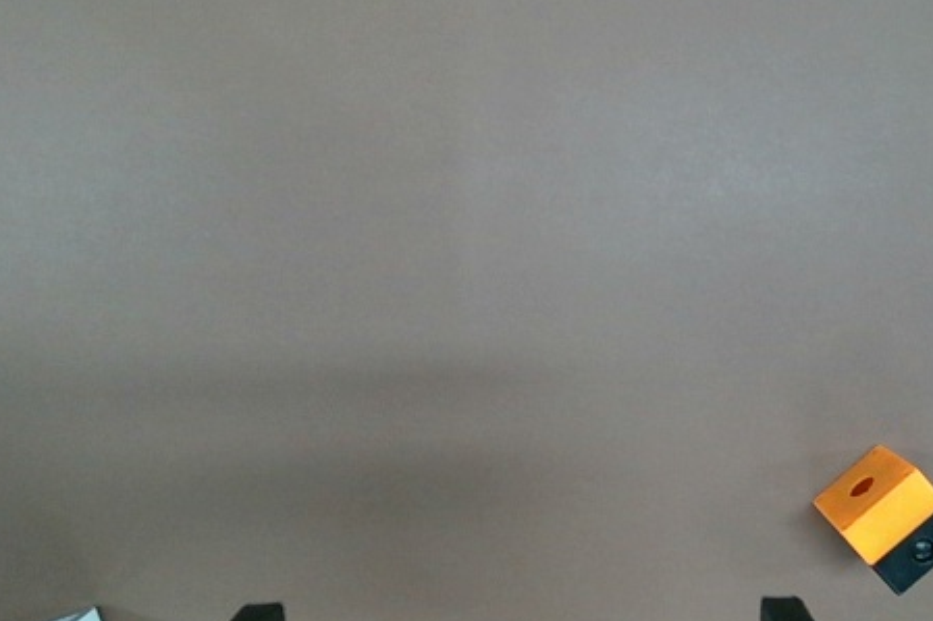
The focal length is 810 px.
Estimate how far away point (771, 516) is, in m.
0.65
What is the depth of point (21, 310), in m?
0.63
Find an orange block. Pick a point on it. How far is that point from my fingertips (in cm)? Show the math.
Where the fingertips would meet: at (525, 613), depth ≈ 16.4 cm
Orange block: at (880, 499), depth ≈ 57.2 cm
Ahead = object depth - fingertip depth = 57.2 - 16.4 = 40.8 cm
Right of the fingertips ≈ 22.6 cm
Down from the fingertips ≈ 6.8 cm
Distance = sqrt(ahead^2 + right^2 + down^2) = sqrt(40.8^2 + 22.6^2 + 6.8^2) = 47.1 cm
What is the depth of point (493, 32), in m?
0.61
